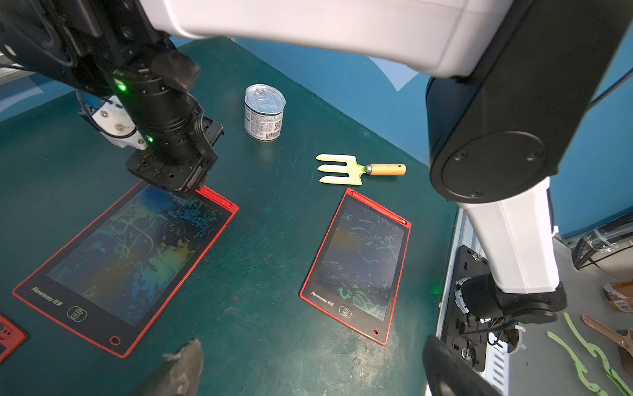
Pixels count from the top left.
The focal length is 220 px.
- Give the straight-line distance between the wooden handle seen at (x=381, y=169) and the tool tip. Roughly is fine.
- About 0.41 m.
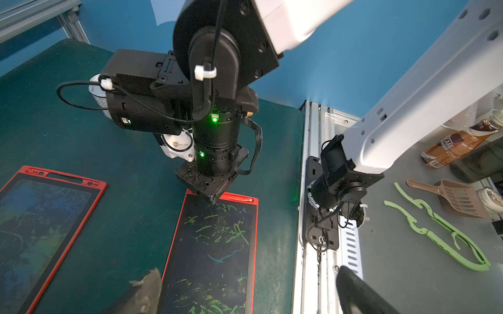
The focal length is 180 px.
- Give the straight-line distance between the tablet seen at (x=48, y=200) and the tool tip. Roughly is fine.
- About 0.38 m.
